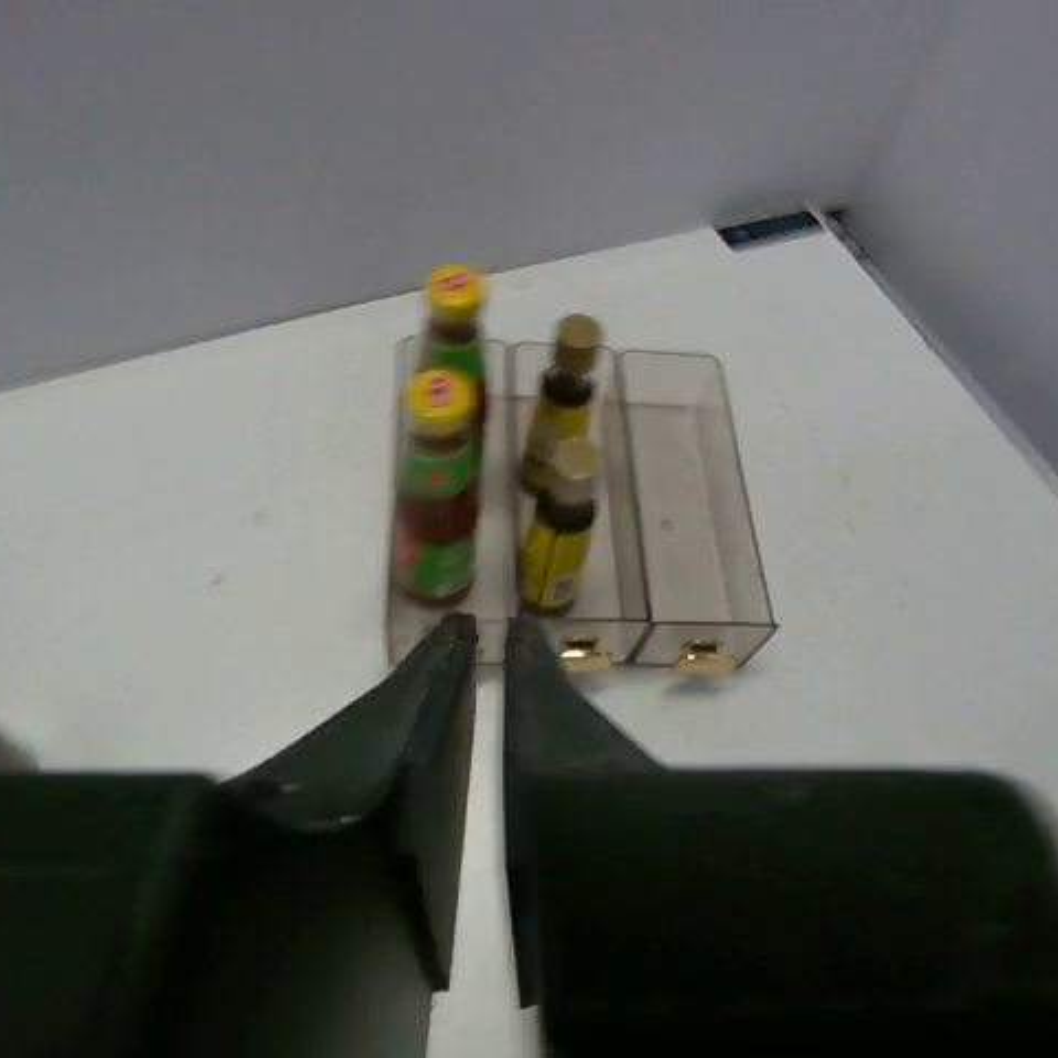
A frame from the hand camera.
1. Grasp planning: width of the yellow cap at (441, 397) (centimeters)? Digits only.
3.3
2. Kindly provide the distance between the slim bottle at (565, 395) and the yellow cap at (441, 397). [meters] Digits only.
0.134
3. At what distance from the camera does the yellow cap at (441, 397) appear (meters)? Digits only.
0.426
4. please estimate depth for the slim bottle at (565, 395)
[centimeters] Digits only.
54.1
